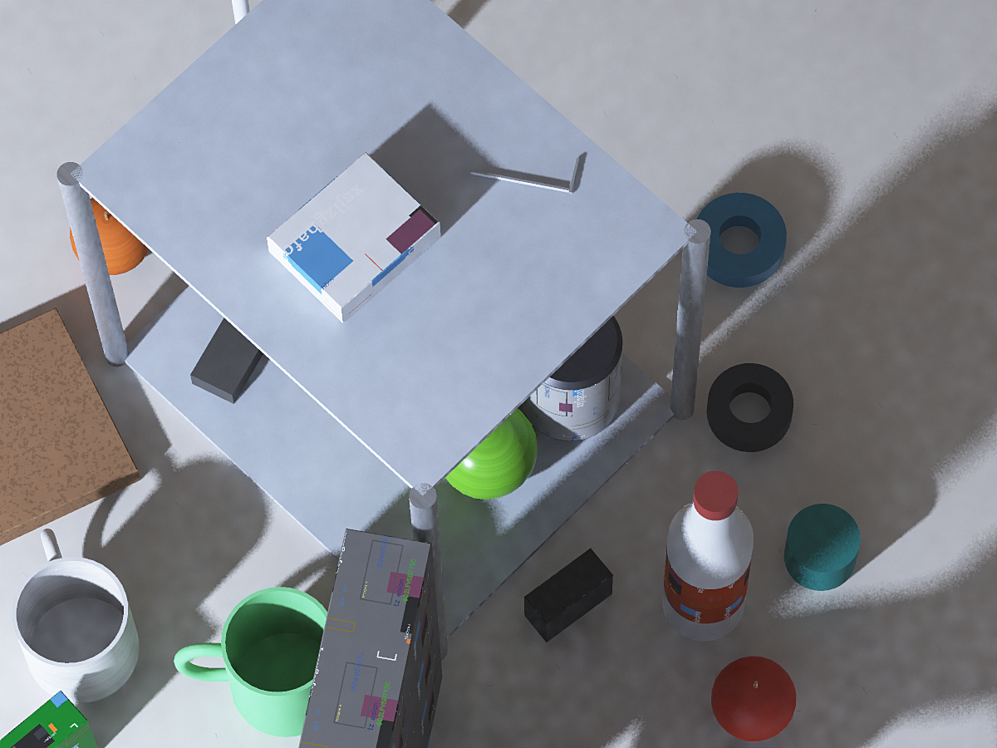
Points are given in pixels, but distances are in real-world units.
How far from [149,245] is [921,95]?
2.282 feet

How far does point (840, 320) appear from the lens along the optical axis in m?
2.988

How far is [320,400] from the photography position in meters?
2.622

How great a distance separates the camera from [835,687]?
2.879 m

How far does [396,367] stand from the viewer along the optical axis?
2.630m

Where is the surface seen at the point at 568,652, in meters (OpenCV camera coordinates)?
(0.051, 0.203, 2.891)

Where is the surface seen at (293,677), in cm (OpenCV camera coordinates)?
(-14.8, 22.0, 288.2)

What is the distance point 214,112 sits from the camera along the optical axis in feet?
8.865

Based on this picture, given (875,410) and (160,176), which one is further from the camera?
(875,410)

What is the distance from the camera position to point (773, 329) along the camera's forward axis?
9.796 ft

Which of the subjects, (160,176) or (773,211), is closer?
(160,176)

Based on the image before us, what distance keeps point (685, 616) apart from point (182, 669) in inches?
14.24

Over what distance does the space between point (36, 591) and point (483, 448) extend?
337 millimetres

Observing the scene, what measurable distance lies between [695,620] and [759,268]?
29.2cm

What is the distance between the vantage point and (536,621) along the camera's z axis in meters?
2.878

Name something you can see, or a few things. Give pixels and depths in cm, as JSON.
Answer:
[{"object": "block", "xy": [226, 363], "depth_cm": 295.4}, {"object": "bottle", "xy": [708, 561], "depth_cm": 275.2}]

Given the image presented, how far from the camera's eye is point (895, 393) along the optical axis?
9.729 feet
